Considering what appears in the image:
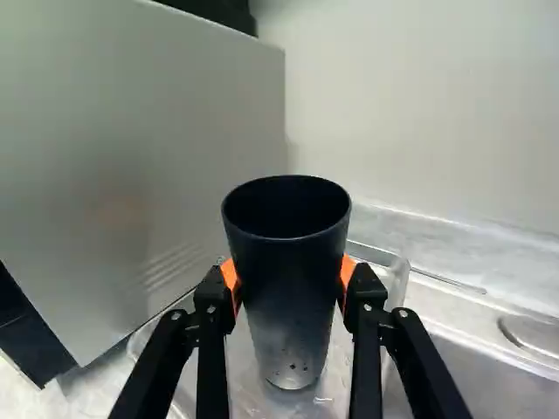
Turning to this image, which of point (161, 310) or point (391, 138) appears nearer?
point (161, 310)

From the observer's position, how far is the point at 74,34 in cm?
13.1

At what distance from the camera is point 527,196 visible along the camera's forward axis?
275mm

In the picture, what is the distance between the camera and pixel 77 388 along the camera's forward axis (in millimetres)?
196

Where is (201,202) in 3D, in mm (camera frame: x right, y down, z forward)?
(-104, -18, 253)

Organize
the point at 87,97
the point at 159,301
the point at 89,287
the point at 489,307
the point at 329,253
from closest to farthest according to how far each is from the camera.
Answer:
the point at 329,253
the point at 87,97
the point at 89,287
the point at 159,301
the point at 489,307

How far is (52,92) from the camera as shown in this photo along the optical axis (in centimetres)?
13.1

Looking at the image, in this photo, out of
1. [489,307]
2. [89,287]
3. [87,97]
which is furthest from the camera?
[489,307]

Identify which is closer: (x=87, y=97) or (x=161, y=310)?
(x=87, y=97)

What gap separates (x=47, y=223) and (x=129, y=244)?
60 mm

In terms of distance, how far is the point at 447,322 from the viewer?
0.26 meters

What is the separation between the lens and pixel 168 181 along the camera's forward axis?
212mm

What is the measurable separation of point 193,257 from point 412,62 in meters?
0.40

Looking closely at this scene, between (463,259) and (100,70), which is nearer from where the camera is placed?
(100,70)

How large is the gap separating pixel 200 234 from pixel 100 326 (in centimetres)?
12.7

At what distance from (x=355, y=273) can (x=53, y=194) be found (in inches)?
8.50

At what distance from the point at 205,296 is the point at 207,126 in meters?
0.19

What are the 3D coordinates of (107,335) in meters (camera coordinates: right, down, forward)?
(-0.175, 0.116, 0.200)

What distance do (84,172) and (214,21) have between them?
8.63 inches

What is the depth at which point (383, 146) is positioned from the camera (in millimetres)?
348

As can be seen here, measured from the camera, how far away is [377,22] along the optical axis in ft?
0.96

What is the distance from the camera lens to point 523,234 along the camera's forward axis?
280 mm

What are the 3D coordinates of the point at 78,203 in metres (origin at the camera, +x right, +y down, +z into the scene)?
(-0.161, -0.010, 0.158)
